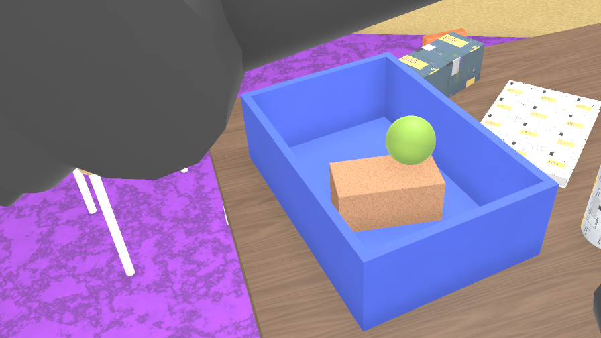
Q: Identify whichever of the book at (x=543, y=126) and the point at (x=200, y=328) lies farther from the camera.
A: the point at (x=200, y=328)
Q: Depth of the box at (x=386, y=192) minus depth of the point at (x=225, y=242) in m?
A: approx. -1.242 metres
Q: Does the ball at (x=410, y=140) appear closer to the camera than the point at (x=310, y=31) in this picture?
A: no
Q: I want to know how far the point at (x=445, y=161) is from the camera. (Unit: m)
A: approx. 0.875 metres
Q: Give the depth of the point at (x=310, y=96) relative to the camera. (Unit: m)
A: approx. 0.922 metres
